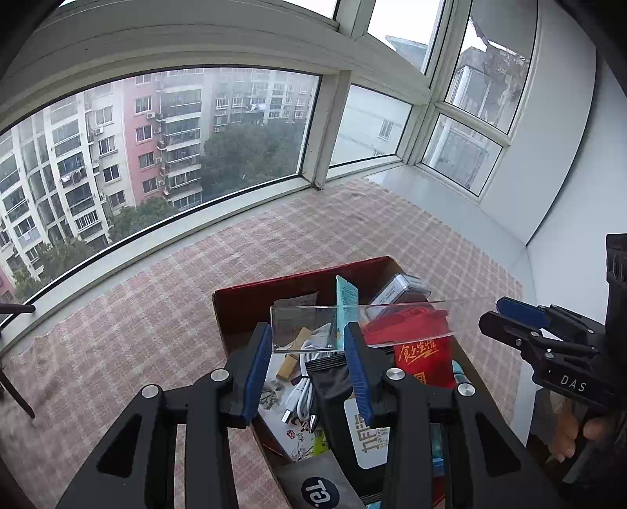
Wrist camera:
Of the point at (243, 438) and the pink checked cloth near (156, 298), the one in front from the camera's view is the point at (243, 438).
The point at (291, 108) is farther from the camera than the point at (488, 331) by 13 in.
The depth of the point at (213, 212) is 18 in.
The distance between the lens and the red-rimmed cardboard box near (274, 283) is 11 in.
